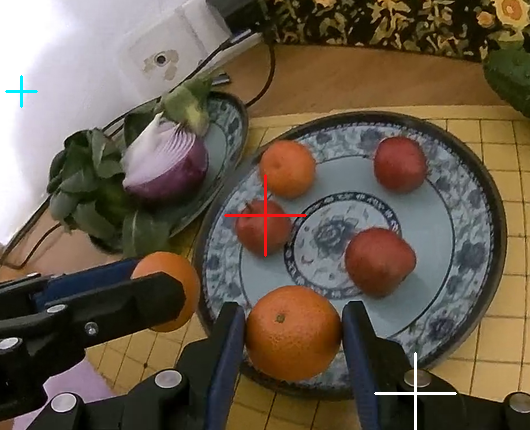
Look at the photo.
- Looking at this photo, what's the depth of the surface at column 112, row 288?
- 12 centimeters
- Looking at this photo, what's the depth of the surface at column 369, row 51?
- 30 centimeters
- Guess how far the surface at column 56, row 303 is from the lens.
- 10 centimeters
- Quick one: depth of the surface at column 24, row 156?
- 38 centimeters
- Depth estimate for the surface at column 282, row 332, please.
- 11 centimeters
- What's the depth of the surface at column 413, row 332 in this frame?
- 15 centimeters
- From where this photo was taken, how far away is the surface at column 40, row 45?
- 31 centimeters
